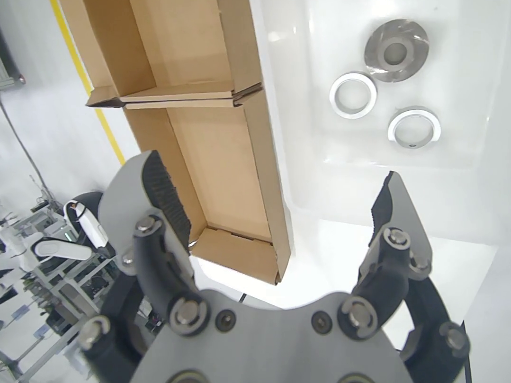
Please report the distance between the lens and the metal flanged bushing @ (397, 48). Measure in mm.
196mm
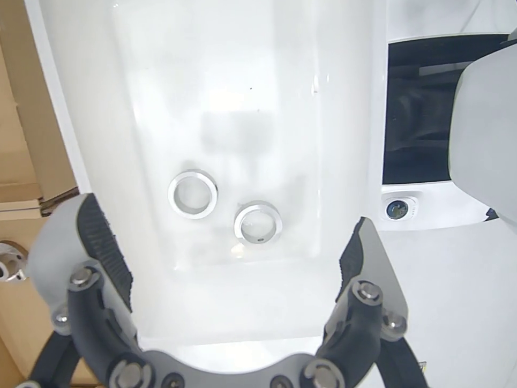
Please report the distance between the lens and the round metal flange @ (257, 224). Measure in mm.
269mm
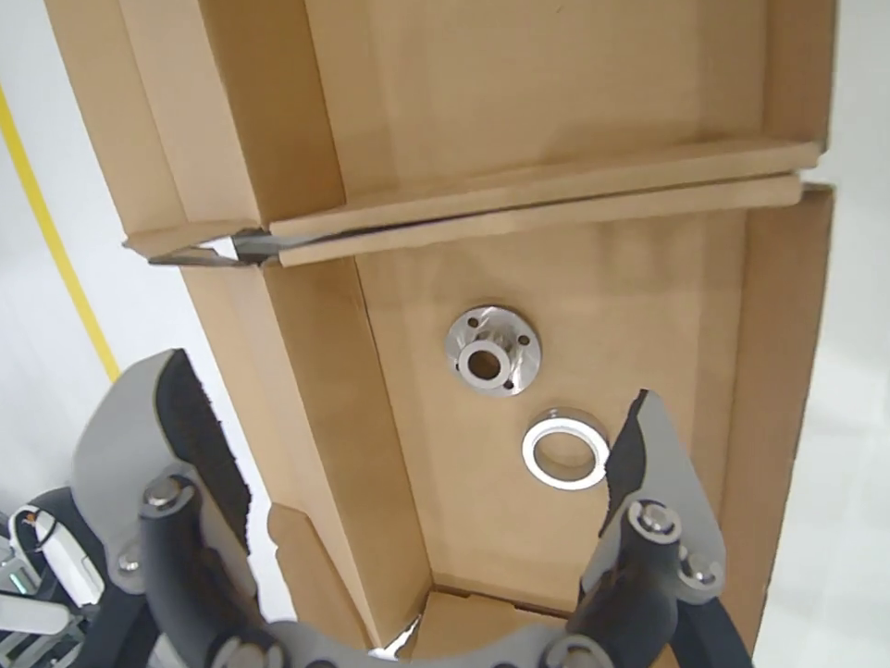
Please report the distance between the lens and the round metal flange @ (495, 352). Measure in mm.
236mm
